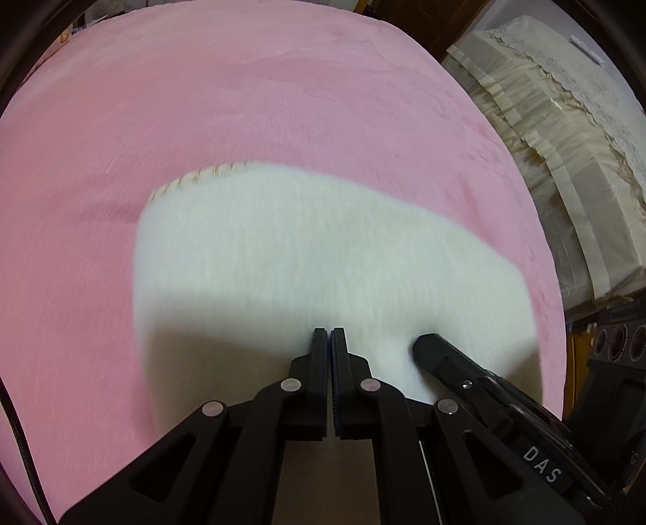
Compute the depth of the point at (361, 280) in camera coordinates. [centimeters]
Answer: 14.4cm
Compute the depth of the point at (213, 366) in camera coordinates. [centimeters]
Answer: 11.0cm
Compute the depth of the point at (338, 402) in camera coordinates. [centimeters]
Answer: 7.4cm
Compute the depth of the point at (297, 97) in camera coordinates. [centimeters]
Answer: 22.4cm
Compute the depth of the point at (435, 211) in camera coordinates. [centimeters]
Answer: 21.9cm
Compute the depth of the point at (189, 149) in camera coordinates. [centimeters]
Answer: 16.6cm
